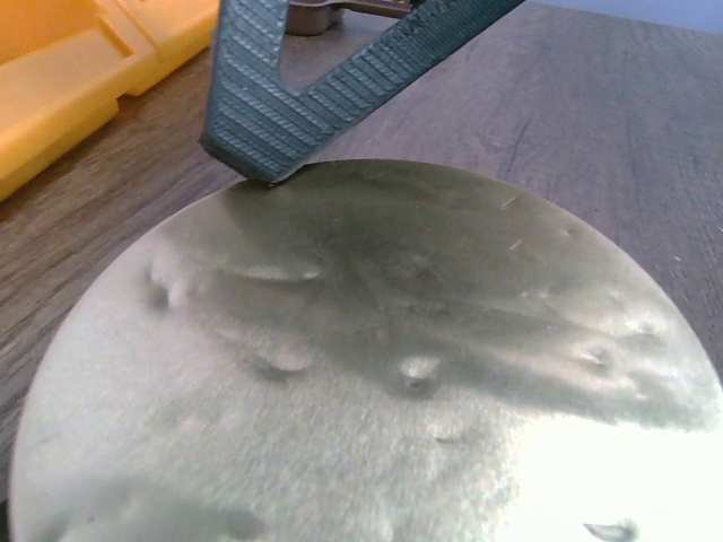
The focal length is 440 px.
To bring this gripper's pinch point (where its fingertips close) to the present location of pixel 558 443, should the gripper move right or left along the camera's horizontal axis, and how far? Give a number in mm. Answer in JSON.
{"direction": "right", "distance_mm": 20}

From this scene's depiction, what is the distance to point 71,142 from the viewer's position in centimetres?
19.7

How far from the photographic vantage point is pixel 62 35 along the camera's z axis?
0.681ft

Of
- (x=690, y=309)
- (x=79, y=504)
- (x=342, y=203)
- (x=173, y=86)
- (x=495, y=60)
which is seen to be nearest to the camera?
(x=79, y=504)

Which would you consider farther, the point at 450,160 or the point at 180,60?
the point at 180,60

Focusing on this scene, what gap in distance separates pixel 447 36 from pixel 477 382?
0.058 meters

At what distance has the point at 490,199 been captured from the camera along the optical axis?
7.6cm

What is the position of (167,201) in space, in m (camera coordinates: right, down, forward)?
(-0.082, -0.030, 0.182)

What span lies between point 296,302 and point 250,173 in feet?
0.091

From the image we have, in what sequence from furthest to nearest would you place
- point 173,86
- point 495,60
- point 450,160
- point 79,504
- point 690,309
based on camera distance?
point 495,60
point 173,86
point 450,160
point 690,309
point 79,504

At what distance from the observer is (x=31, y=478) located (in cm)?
4.3

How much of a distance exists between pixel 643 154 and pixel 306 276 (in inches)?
10.05

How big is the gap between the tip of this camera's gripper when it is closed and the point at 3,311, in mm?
123

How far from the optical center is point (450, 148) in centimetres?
23.3

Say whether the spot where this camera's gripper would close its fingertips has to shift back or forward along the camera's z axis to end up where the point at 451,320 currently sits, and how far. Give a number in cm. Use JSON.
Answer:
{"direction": "back", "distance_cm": 3.6}

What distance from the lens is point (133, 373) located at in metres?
0.051

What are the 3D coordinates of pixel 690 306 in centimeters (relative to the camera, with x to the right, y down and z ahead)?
(11.9, 1.2, 16.1)

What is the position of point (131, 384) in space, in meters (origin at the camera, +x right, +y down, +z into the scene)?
(-0.027, 0.013, 0.050)

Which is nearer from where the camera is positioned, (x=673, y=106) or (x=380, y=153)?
(x=380, y=153)

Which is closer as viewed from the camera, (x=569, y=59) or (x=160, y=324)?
(x=160, y=324)

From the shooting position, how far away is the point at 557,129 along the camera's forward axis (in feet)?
0.853

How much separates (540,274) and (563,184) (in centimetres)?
17.3

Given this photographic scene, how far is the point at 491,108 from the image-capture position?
0.275 m

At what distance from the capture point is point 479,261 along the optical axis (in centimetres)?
6.6

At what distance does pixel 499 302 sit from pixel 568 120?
25.5cm

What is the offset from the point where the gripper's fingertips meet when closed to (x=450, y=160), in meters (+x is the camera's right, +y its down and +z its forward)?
(0.042, -0.092, 0.129)

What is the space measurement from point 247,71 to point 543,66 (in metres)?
0.340
